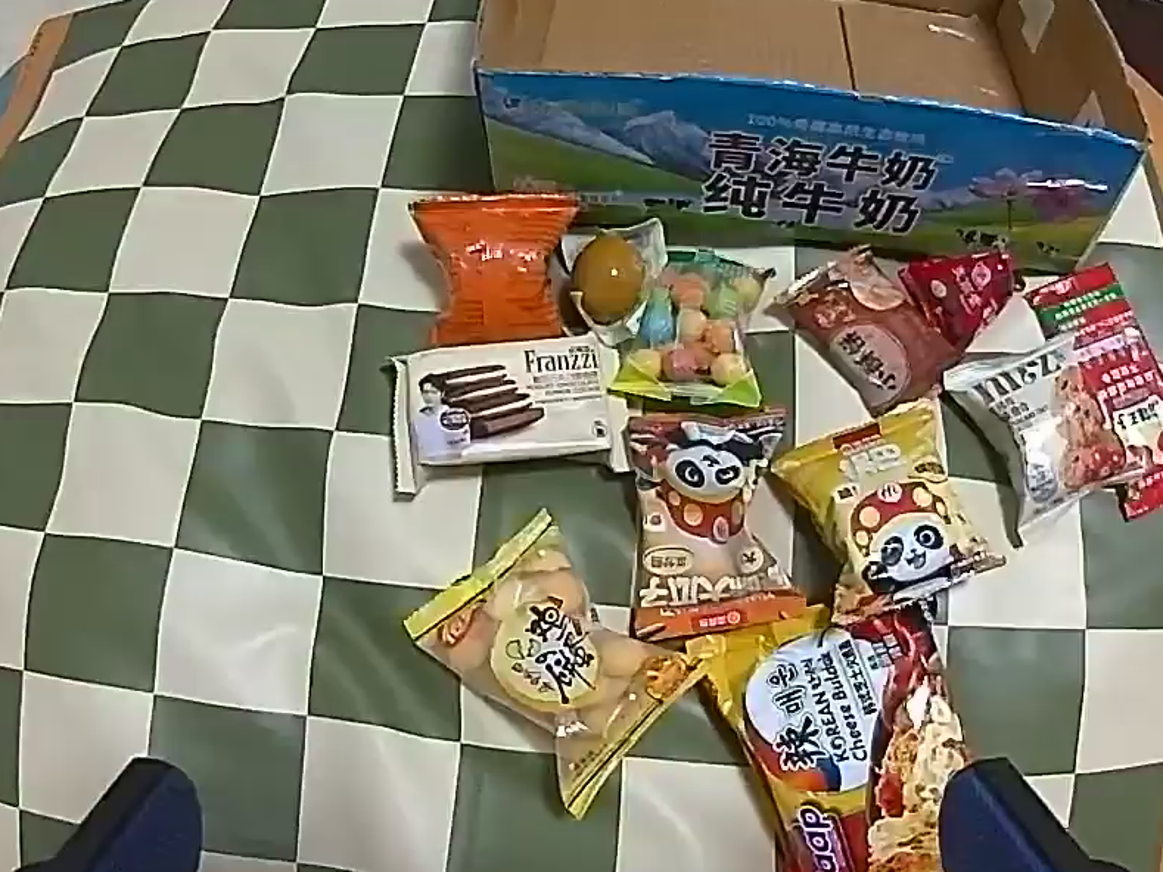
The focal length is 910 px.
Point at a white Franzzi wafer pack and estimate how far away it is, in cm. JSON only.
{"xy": [538, 395], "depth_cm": 44.3}
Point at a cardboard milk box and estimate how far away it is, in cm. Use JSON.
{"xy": [743, 49], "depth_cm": 52.4}
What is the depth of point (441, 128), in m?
0.495
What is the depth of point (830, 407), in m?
0.441
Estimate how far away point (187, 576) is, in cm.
43.1
